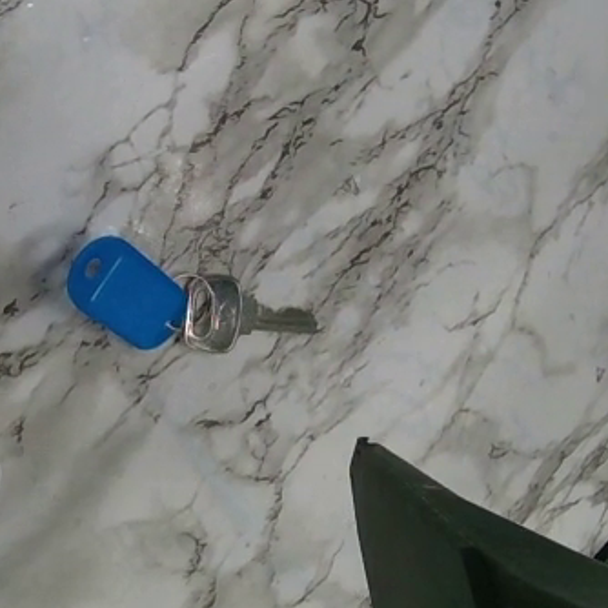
If the photo were rotated 90 degrees counterclockwise, would the silver key at column 222, row 314 appear above or below the blue tag at column 117, row 286?
Answer:
above
Suppose the image is cut in two down the middle and only the right piece is saved. Is the blue tag at column 117, row 286 in the saved piece?
Answer:
no
